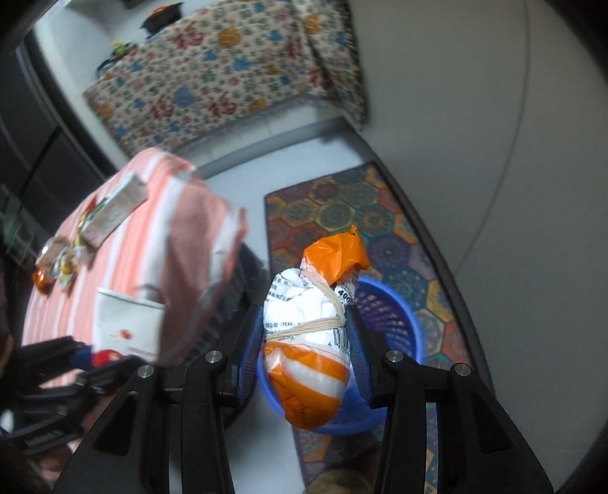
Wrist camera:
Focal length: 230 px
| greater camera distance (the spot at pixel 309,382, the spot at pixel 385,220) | spot at pixel 385,220 |
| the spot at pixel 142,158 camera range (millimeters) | 396 |
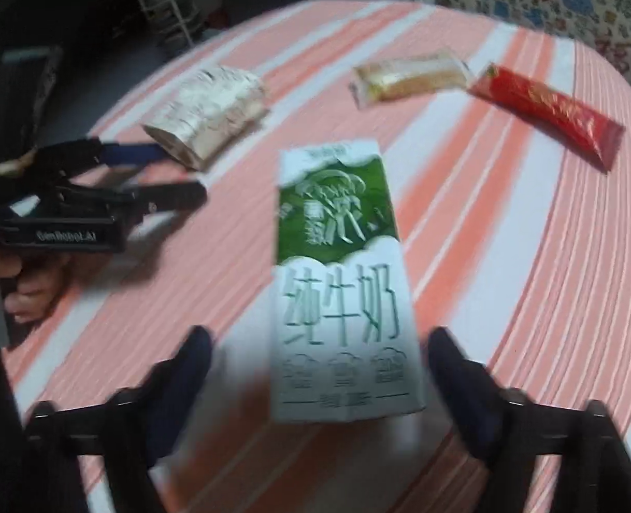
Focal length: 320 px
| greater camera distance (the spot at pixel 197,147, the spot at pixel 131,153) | spot at pixel 131,153 |
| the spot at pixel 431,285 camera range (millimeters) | 127 |
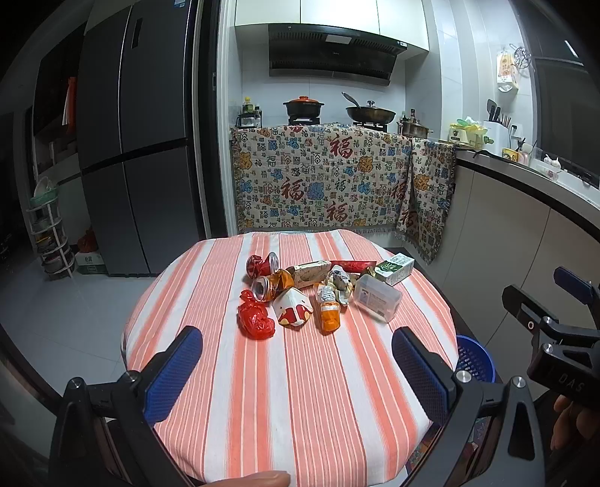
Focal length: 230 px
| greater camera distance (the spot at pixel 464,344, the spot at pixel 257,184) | spot at pixel 257,184 |
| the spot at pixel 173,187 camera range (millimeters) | 1075 |
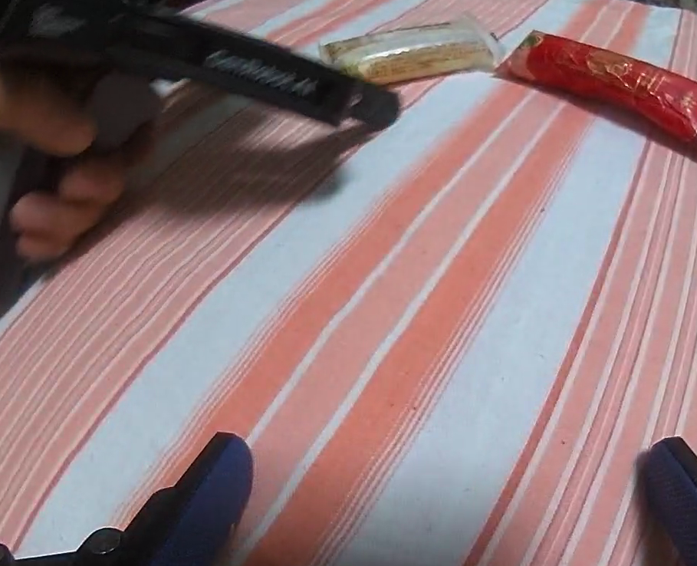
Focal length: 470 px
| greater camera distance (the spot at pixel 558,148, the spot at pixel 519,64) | spot at pixel 519,64 |
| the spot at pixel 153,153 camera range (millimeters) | 229 |
